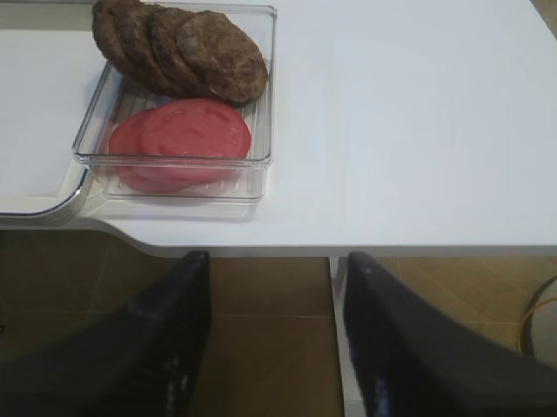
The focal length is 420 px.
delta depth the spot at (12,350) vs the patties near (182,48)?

69.2 cm

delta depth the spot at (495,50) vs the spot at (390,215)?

12.9 cm

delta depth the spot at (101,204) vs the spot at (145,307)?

23.4 cm

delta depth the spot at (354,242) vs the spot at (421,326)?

23.2 cm

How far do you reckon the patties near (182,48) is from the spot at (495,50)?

32.9 cm

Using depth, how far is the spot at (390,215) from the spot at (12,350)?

107.2 cm

